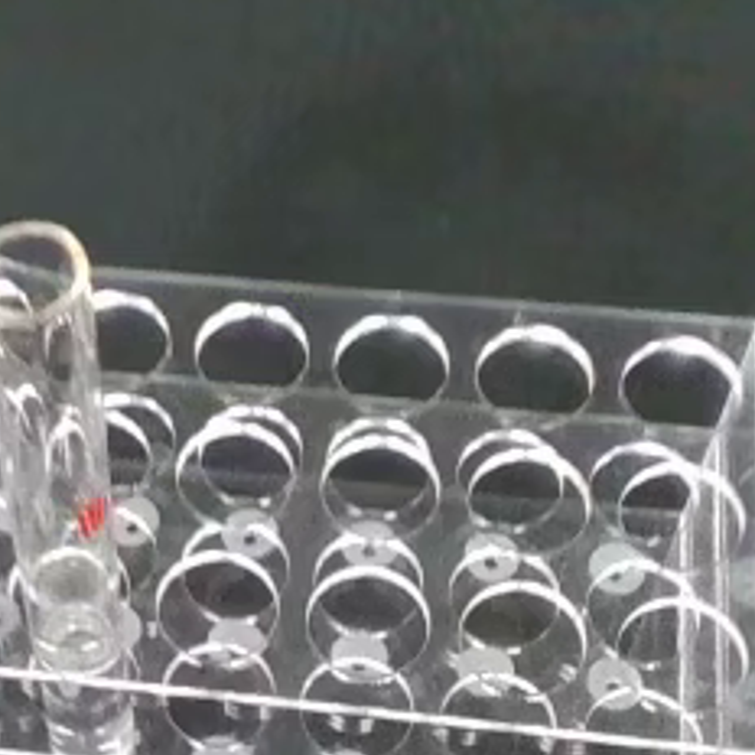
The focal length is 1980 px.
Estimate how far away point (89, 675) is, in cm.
33.2
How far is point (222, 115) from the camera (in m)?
0.46
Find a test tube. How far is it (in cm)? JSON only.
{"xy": [27, 268], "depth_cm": 25.7}
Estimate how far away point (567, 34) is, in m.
0.47
